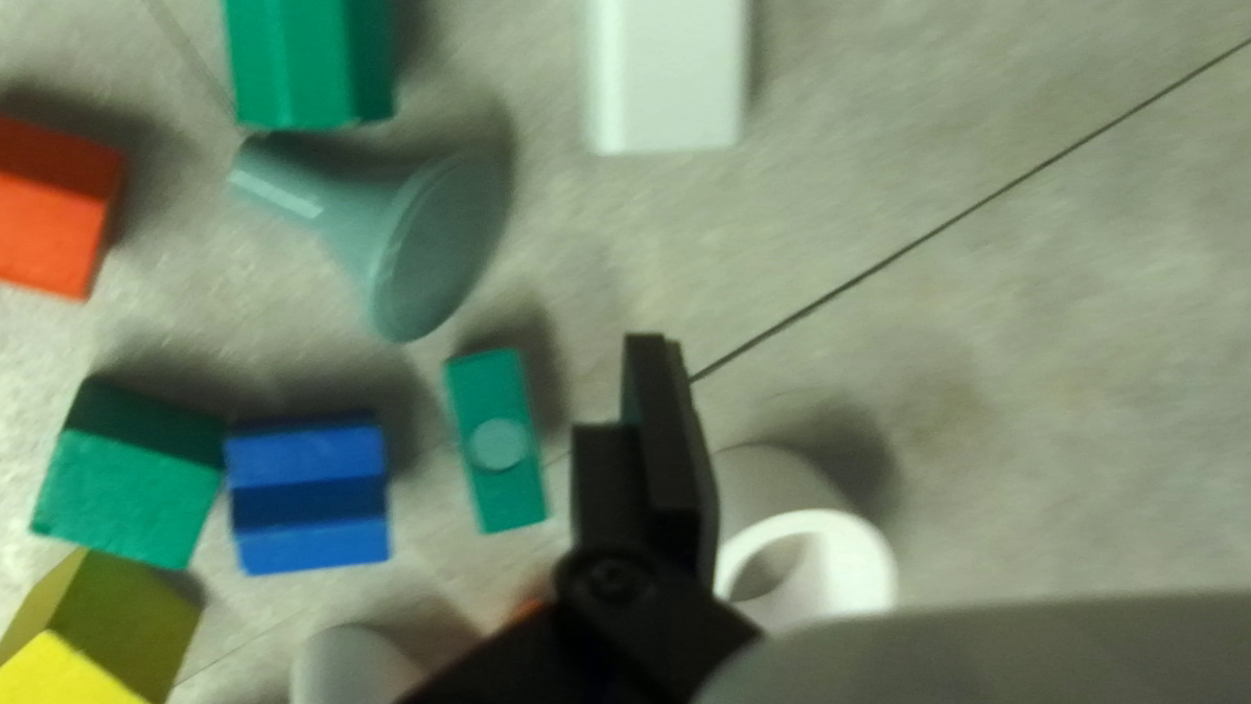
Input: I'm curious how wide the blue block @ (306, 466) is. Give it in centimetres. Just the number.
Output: 4.0
